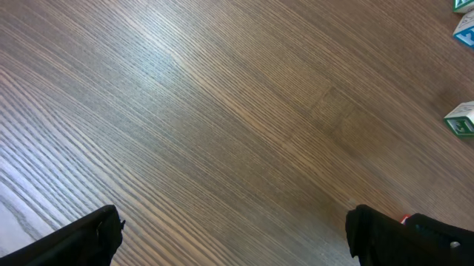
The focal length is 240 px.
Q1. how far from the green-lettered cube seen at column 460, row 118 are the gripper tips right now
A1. 0.313 m

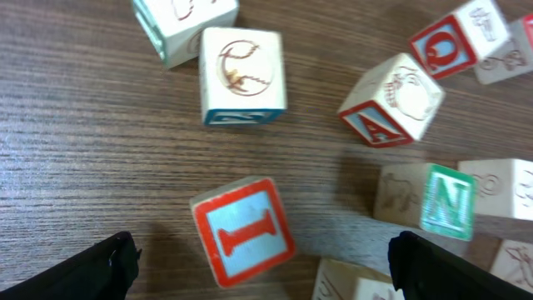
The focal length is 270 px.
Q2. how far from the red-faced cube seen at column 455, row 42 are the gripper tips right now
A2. 0.143 m

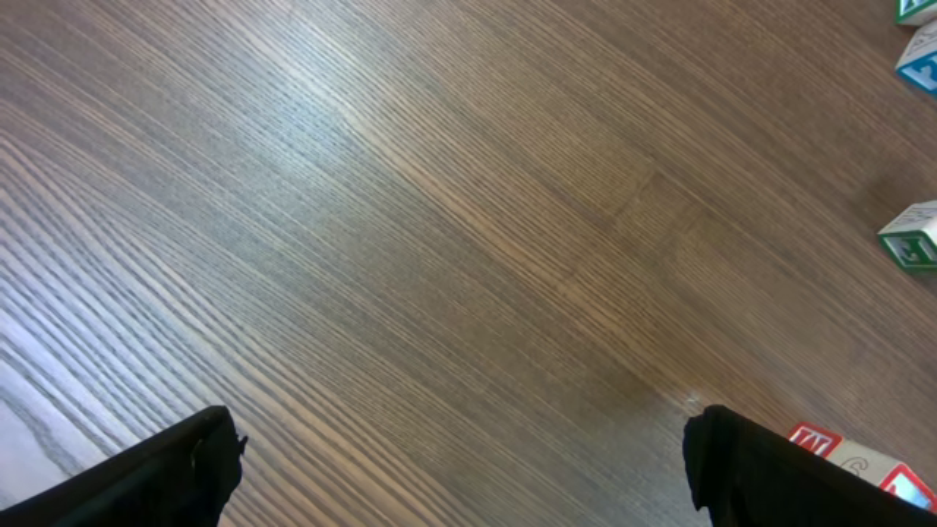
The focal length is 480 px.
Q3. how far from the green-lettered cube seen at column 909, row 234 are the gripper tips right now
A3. 0.313 m

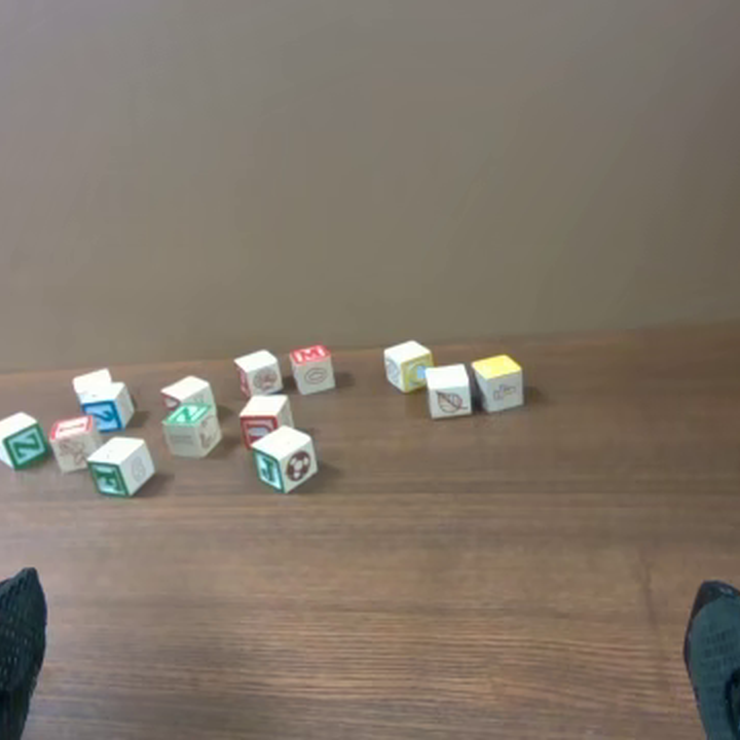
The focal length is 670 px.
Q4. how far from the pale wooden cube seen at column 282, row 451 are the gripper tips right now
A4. 0.352 m

